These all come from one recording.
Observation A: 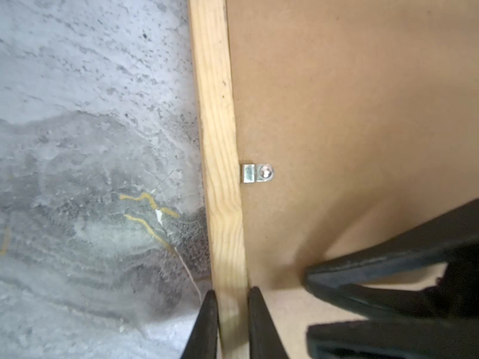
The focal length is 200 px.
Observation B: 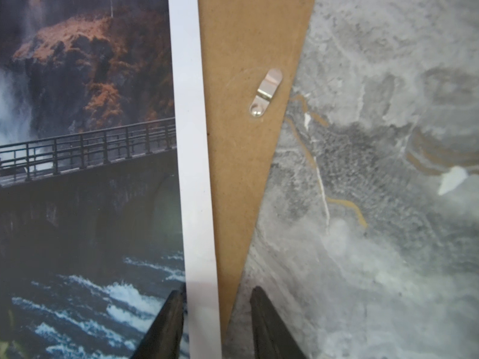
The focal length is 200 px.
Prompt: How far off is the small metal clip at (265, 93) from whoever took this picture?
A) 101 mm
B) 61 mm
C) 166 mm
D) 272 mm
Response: A

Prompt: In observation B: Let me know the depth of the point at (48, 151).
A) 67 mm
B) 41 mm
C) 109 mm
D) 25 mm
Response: C

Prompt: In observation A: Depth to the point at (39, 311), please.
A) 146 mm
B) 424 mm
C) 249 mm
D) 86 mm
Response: D

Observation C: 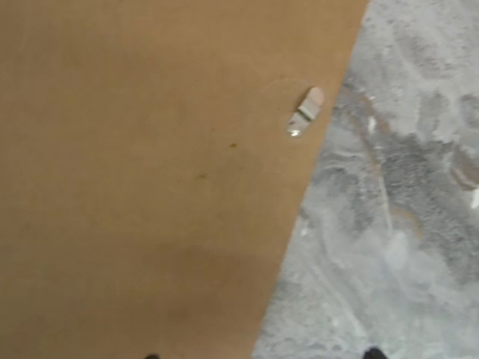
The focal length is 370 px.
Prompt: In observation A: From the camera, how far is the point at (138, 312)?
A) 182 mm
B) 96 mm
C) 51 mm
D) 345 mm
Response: B

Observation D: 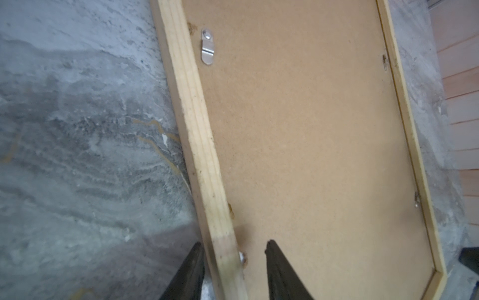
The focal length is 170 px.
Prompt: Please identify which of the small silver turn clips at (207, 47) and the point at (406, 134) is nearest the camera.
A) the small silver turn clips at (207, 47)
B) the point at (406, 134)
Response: A

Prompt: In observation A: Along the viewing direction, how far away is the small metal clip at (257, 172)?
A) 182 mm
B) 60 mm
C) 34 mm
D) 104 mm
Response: D

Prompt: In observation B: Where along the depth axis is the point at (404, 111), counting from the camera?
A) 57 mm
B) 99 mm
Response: B

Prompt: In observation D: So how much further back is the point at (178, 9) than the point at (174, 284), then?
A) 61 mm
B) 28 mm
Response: B

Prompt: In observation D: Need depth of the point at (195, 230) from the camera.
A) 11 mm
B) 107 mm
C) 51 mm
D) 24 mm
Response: B

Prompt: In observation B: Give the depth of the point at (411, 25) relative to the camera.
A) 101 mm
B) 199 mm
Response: A

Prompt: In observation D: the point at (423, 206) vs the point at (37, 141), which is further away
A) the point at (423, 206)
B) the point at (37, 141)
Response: A

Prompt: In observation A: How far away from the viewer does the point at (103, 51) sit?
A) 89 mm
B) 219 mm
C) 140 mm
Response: A

